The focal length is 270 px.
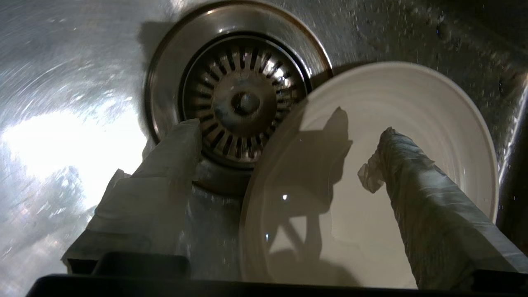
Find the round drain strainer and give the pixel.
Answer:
[243, 99]

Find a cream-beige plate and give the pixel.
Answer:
(413,107)

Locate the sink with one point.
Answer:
[62, 62]

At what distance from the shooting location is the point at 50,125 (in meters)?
0.165

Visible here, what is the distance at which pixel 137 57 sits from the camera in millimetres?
180
